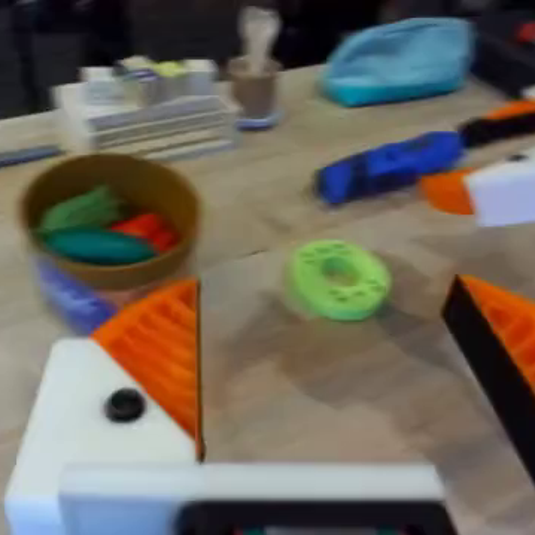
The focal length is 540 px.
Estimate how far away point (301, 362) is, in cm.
44.8
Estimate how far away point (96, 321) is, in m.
0.416
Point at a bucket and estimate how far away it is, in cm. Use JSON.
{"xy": [87, 289], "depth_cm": 38.8}
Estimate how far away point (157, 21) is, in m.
3.028
